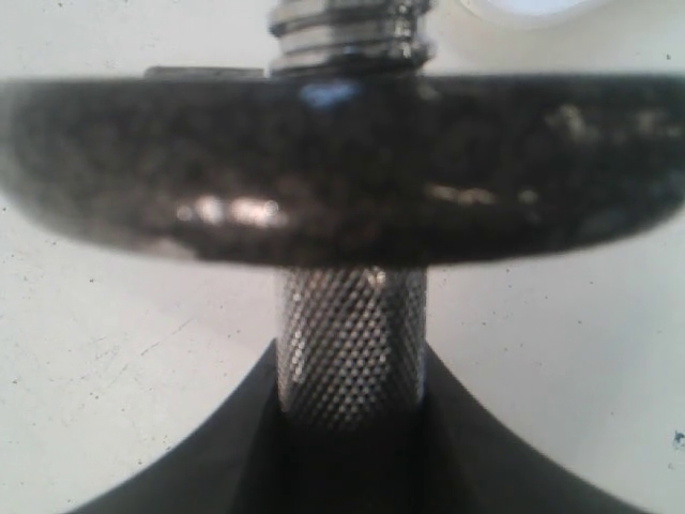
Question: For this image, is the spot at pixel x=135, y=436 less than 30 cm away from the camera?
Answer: Yes.

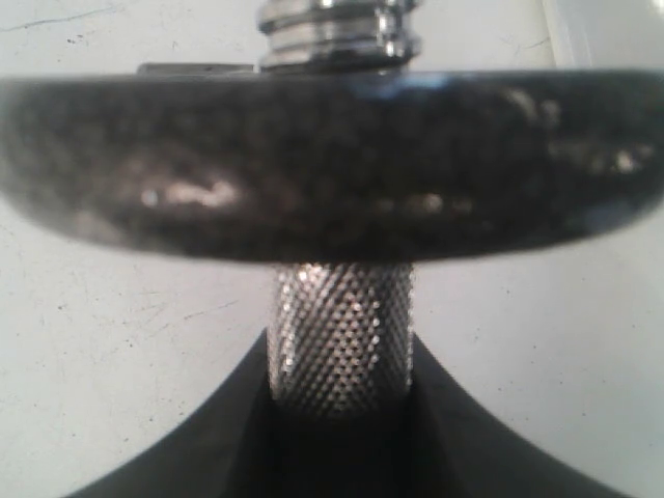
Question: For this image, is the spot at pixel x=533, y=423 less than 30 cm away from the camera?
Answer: Yes.

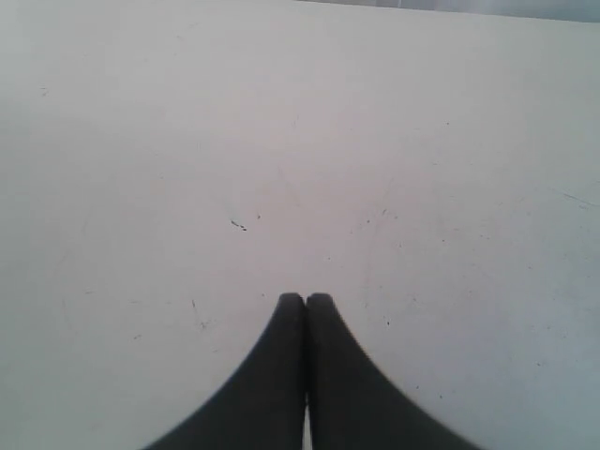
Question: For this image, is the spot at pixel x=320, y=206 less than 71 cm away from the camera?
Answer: Yes.

